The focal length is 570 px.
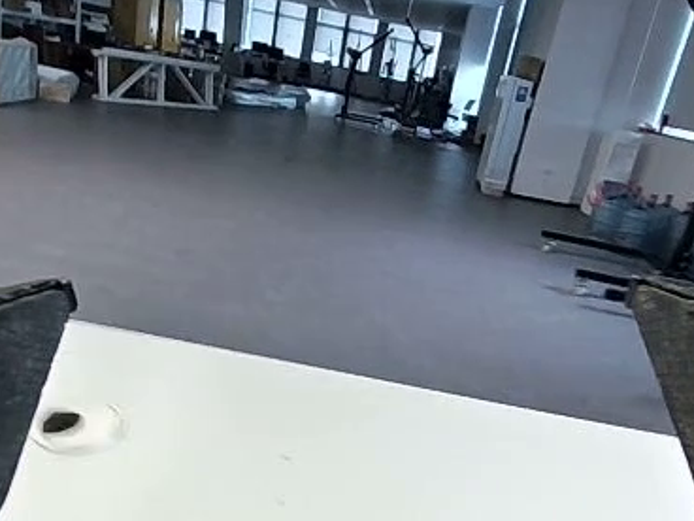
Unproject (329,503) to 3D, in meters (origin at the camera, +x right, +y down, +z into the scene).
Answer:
(-0.011, 0.155, 0.365)

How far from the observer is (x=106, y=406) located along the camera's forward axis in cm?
41.6

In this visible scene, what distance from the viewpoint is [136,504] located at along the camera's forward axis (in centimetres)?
33.6

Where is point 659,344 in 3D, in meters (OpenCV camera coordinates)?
(0.049, 0.013, 0.091)

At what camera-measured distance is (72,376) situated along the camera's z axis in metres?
0.441

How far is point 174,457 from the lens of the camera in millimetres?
378

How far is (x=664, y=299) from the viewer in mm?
90

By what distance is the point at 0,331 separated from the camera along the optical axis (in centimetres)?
7.9

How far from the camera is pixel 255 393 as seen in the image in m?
0.466

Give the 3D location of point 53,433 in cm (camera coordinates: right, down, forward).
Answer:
(-19.7, 11.6, 38.1)

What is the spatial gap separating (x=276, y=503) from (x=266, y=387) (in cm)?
12.9

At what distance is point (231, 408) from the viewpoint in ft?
1.446

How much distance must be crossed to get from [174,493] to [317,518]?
0.089m

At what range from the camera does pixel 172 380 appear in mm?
463

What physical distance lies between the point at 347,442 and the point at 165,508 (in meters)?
0.141

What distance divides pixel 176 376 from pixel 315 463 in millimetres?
144
